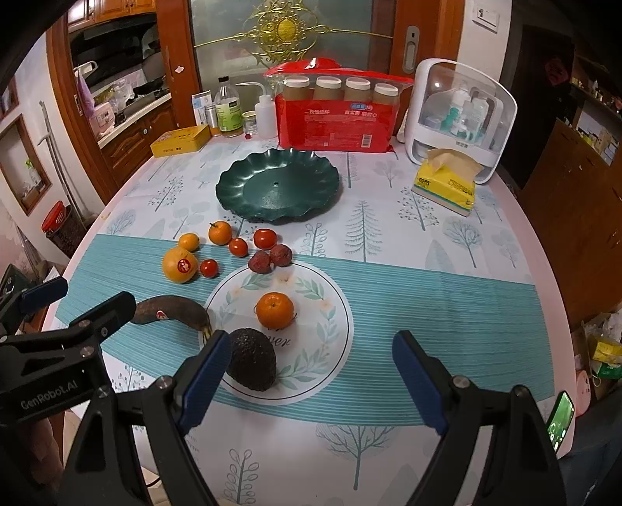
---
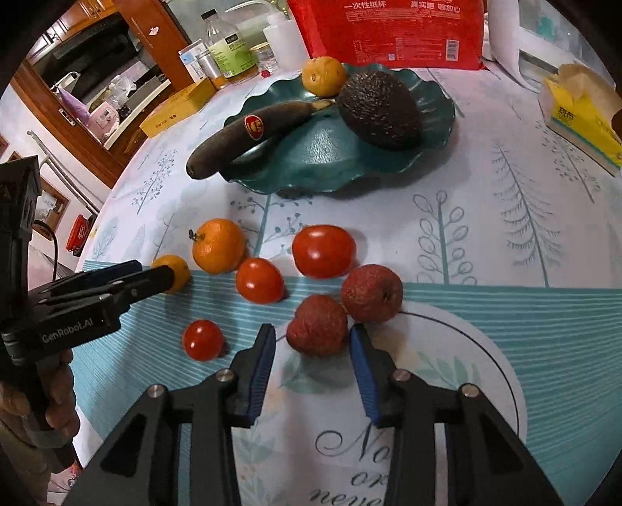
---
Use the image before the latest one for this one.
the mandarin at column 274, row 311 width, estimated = 1.9 in
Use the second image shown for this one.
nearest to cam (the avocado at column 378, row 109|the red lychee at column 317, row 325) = the red lychee
